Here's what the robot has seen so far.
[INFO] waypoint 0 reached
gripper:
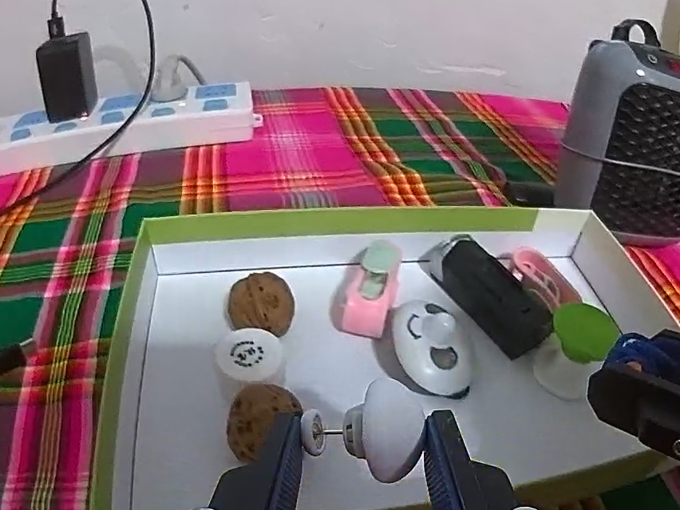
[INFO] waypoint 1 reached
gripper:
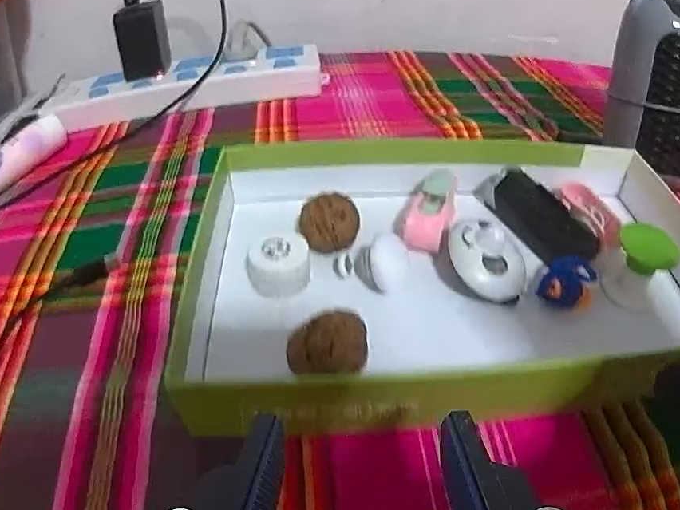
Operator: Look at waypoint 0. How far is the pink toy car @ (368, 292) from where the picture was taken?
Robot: I'd estimate 212 mm.
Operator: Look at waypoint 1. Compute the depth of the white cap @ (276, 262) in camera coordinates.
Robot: 204 mm from the camera.
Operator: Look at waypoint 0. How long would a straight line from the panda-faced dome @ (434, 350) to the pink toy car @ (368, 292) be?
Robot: It's about 41 mm.
